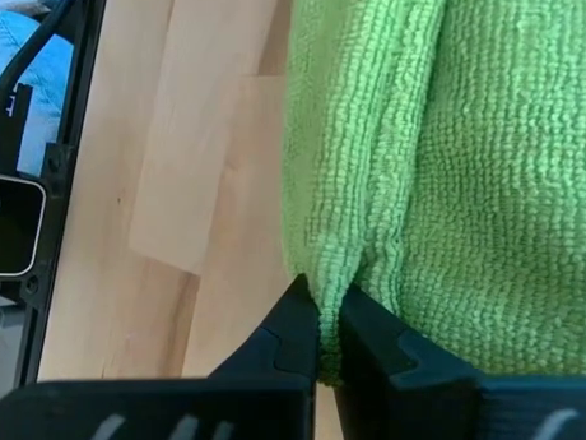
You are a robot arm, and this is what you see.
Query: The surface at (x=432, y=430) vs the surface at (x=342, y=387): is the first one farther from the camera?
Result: No.
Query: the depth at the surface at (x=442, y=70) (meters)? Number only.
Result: 0.097
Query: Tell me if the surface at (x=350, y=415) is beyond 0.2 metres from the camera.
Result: No.
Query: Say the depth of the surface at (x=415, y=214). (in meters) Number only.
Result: 0.098
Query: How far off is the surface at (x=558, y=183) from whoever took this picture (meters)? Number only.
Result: 0.083
